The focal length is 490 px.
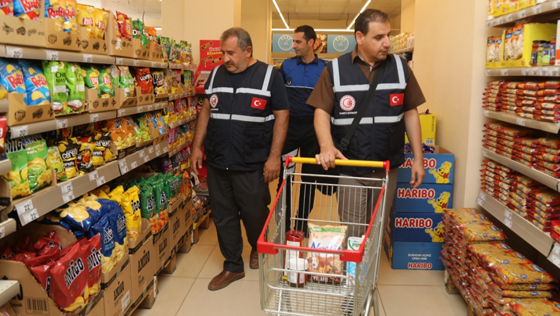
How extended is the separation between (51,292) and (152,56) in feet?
6.52

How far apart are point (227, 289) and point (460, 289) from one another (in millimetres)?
1652

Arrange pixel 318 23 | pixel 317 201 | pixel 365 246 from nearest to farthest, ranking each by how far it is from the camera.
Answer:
pixel 365 246
pixel 317 201
pixel 318 23

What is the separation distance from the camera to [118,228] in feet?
9.12

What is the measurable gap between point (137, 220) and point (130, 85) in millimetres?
888

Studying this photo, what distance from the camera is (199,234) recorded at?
4945 mm

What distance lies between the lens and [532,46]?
285 cm

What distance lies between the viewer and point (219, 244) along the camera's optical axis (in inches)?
160

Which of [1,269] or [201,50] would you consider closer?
[1,269]

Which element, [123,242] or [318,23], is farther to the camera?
[318,23]

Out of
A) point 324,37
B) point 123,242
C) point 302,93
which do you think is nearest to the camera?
point 123,242

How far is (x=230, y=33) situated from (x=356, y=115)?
1.12 meters

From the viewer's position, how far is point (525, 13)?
282 cm

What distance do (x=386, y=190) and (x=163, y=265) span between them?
6.62 ft

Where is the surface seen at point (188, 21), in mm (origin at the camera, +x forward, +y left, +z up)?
(5629, 1053, 1571)

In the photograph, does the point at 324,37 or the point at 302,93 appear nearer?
the point at 302,93

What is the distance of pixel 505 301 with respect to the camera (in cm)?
264

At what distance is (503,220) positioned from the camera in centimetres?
311

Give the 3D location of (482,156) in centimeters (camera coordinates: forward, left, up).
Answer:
(370, -153, 1)

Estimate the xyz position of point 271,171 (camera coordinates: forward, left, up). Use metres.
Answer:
(3.58, 0.06, -0.10)

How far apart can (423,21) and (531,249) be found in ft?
8.74

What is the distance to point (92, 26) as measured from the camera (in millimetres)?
2736

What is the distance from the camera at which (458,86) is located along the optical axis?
396cm
